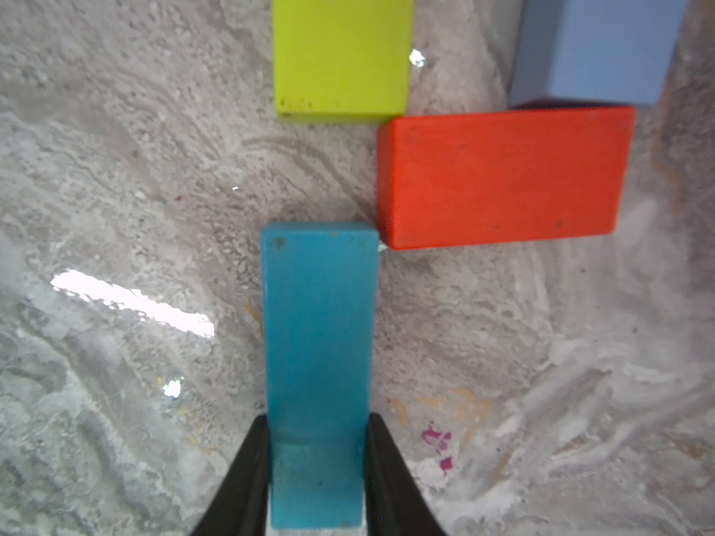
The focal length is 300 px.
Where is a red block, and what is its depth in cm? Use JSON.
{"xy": [510, 176], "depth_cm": 7.4}
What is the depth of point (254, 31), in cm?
7.6
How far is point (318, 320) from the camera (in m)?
0.08
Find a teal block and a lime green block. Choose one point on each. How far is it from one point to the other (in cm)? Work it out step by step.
Teal block: at (318, 257), depth ~ 7.4 cm
Lime green block: at (342, 37), depth ~ 6.4 cm
Difference across the image ~ 4.3 cm
Depth difference = 7.4 - 6.4 = 1.0 cm
Total distance = sqrt(difference across the image**2 + depth difference**2) = sqrt(4.3**2 + 1.0**2) = 4.4 cm
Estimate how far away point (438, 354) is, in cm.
10.2
